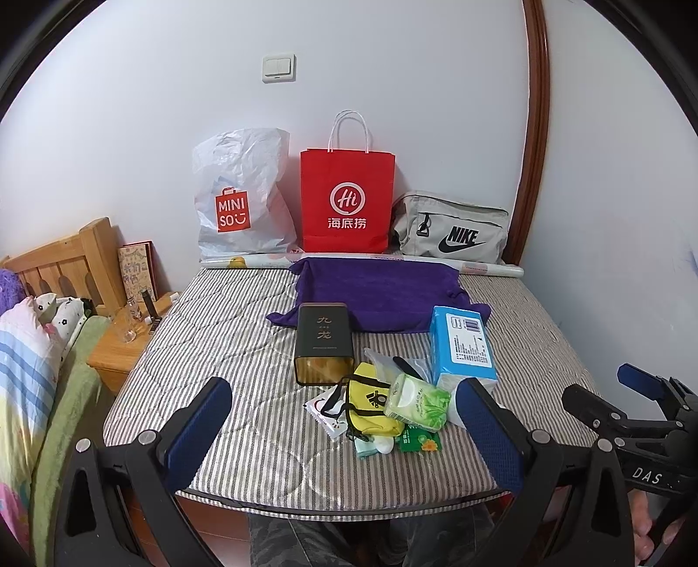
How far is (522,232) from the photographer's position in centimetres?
76.7

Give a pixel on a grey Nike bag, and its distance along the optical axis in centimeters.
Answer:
[453, 231], 65.1 centimeters

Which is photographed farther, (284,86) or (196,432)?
(284,86)

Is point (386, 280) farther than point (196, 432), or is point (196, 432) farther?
point (386, 280)

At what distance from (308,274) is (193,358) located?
296 mm

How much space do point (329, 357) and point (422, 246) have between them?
1.499 ft

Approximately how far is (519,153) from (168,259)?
1.261 m

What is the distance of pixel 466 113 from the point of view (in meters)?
0.586

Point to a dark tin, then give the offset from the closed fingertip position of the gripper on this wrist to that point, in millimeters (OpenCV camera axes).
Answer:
[322, 343], offset (-30, 20, 229)

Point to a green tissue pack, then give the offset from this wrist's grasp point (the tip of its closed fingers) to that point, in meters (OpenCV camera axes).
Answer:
(417, 401), offset (0.090, 0.087, 0.174)

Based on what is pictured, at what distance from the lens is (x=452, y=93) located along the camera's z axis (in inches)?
21.64

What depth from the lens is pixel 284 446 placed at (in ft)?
0.959

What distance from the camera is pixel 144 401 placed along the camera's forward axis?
0.307 metres

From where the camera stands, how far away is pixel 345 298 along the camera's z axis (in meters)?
0.546

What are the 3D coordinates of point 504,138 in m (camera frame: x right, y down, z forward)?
(0.511, -0.526, 0.624)

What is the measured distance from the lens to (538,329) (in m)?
0.503

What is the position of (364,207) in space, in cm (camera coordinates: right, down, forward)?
(4.8, -23.8, 63.9)

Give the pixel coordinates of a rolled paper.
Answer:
(488, 268)

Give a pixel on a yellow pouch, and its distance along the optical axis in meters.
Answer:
(373, 408), 0.321 meters

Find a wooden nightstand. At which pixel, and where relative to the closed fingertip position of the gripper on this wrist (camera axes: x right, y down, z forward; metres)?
(117, 349), offset (-0.689, 0.107, 0.454)

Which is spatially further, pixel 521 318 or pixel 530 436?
pixel 521 318

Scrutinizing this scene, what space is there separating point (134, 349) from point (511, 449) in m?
0.862

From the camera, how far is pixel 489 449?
7.3 centimetres
